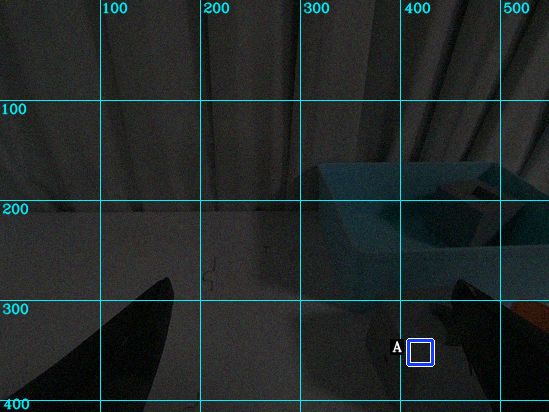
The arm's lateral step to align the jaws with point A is 4.5 inches to the right.
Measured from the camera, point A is 11.3 inches away.
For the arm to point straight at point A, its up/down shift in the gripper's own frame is 7.0 inches down.
